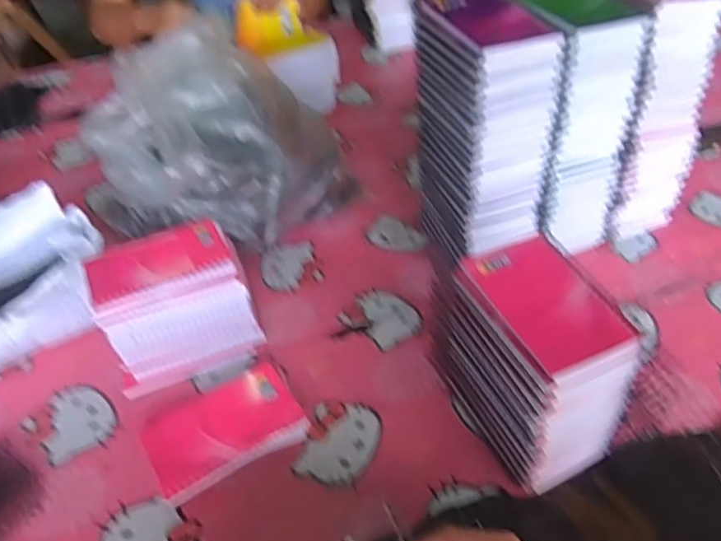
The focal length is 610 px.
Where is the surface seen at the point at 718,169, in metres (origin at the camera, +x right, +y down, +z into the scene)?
(0.537, -0.152, 0.879)

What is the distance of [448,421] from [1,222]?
522mm

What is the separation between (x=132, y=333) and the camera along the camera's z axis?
1.986 ft

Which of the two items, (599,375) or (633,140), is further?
(633,140)

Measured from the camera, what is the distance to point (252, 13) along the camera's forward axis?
1.112 meters

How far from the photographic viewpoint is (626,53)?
1.887 ft

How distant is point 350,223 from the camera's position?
0.809 metres

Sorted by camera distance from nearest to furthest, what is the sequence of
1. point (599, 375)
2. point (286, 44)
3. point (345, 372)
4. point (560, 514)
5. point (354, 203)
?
point (599, 375) → point (560, 514) → point (345, 372) → point (354, 203) → point (286, 44)

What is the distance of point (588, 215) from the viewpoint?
2.339 feet

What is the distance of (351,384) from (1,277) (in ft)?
1.362

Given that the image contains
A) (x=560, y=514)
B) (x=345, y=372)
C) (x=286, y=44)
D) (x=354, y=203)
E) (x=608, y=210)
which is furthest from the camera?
(x=286, y=44)

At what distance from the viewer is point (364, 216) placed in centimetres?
82.8

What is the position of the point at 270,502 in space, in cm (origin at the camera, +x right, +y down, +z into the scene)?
(-7.6, 20.0, 54.6)

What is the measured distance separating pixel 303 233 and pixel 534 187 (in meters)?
0.299

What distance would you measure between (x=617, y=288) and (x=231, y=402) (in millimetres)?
446

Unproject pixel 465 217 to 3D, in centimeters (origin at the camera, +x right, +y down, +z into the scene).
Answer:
(11.5, -5.8, 65.5)

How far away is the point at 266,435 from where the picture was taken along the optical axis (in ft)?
1.873

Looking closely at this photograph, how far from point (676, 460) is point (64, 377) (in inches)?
23.77

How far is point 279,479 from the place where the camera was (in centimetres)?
56.0

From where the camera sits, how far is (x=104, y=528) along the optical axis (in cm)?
53.8

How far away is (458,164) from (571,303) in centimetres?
21.4

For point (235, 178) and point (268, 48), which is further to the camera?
point (268, 48)
